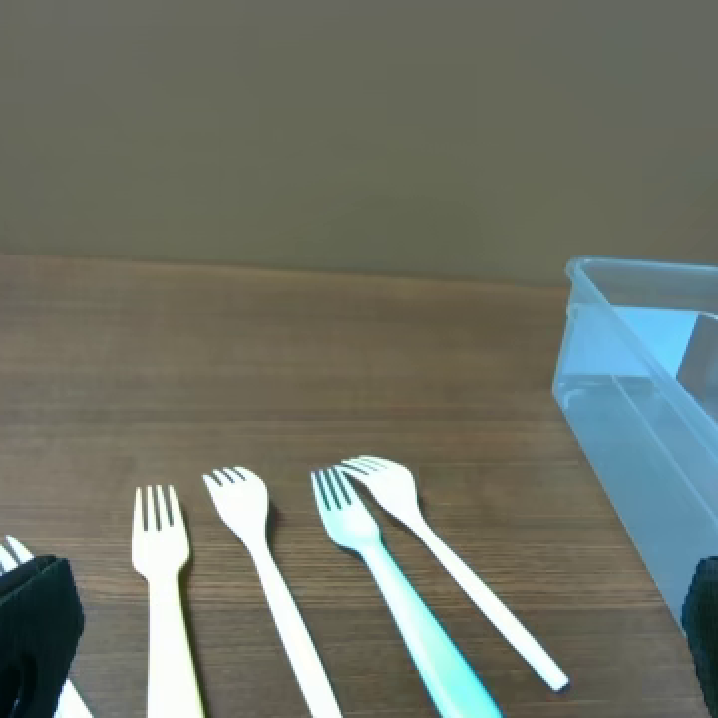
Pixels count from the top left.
Prompt: What's the spacing between the jaw tips and the fork located at x=455, y=679?
Response: 19.6 centimeters.

